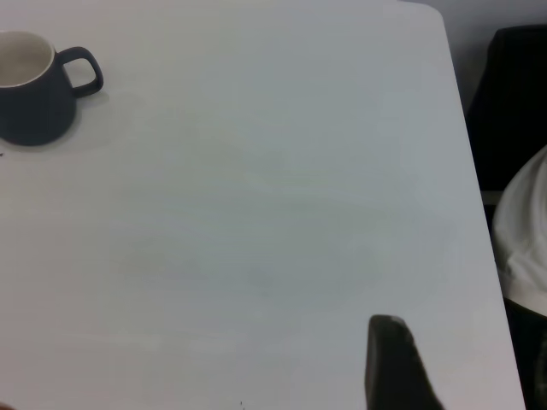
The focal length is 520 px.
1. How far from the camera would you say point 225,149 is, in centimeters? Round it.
57
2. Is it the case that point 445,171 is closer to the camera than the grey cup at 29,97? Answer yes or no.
No.
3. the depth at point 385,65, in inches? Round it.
26
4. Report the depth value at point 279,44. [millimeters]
668
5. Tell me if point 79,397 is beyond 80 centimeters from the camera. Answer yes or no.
No.
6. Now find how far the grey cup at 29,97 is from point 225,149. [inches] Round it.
8
